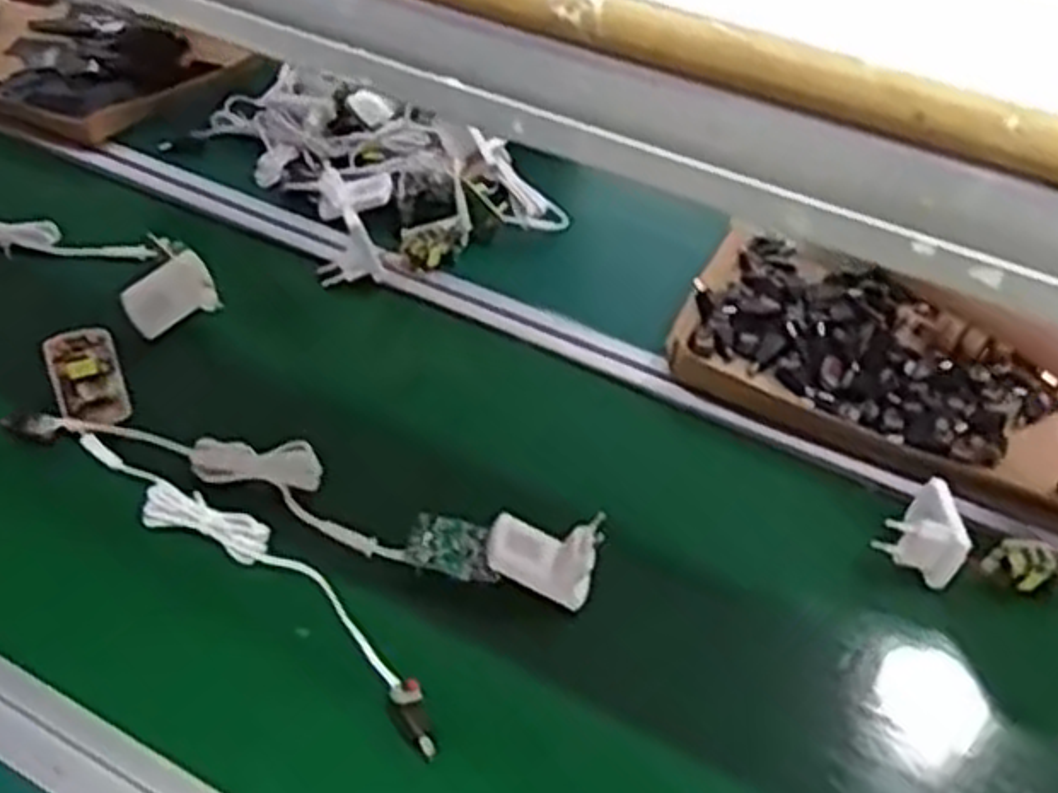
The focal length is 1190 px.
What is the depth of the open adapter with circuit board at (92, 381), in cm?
73.1
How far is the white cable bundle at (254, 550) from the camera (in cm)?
63.9
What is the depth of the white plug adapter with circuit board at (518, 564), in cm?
65.5
